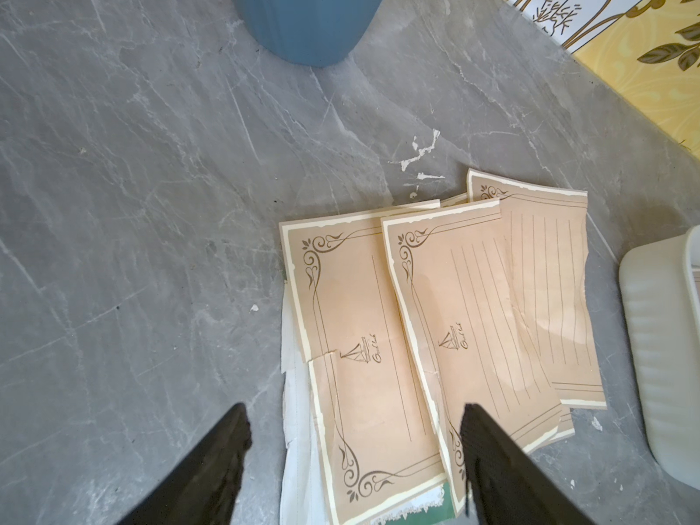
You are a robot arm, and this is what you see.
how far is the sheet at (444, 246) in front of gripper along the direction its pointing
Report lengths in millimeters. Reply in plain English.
Moving straight along its axis, the tool tip reaches the level of the sheet at (444, 246) after 145 mm.

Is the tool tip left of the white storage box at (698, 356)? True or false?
True.

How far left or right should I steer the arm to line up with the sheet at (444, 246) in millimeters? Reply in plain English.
Taken left-right from the claw, the sheet at (444, 246) is located 73 mm to the right.

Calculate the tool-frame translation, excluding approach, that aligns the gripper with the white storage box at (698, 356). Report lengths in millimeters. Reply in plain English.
To line the gripper up with the white storage box at (698, 356) in its own frame, it should move 292 mm to the right and 95 mm down.

